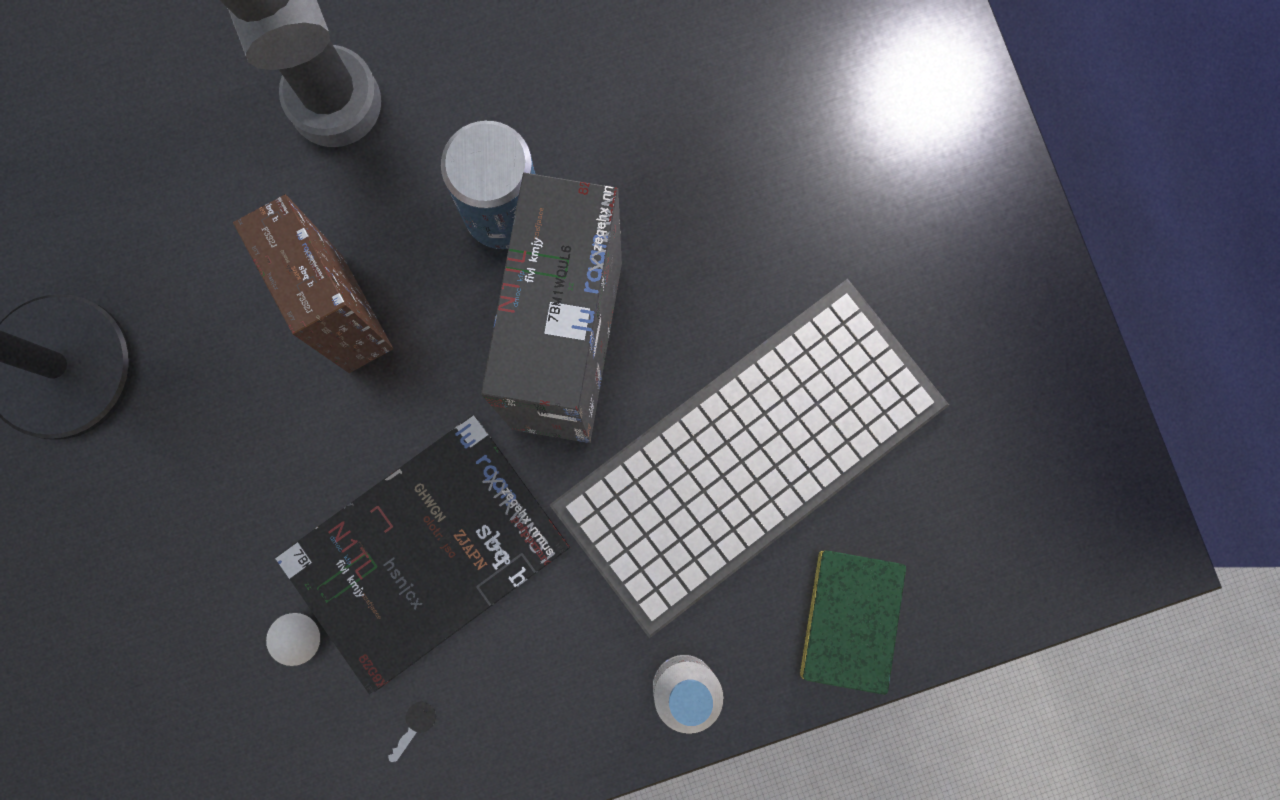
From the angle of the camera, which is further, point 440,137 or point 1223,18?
point 440,137

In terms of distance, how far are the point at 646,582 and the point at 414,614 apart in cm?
18.0

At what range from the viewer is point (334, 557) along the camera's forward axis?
939mm

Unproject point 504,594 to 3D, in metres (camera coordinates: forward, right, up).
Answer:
(0.935, -0.104, -0.150)

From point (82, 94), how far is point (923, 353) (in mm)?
729

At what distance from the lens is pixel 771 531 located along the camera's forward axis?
37.41 inches

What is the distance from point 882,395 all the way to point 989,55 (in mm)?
309

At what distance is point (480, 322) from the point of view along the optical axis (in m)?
0.987

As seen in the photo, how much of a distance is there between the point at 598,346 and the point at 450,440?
0.161 metres

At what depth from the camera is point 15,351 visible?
0.888m

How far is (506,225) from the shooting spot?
0.929 metres

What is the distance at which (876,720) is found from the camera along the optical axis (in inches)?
70.80

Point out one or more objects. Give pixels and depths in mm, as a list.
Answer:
- keyboard (748, 457): 958 mm
- bottle (687, 694): 828 mm

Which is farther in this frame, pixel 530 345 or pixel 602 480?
pixel 602 480

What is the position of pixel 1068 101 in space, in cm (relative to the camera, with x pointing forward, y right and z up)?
(112.8, 39.8, 27.8)

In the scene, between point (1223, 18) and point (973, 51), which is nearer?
point (1223, 18)

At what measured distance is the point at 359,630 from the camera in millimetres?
931

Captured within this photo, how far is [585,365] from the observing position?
78.0 cm
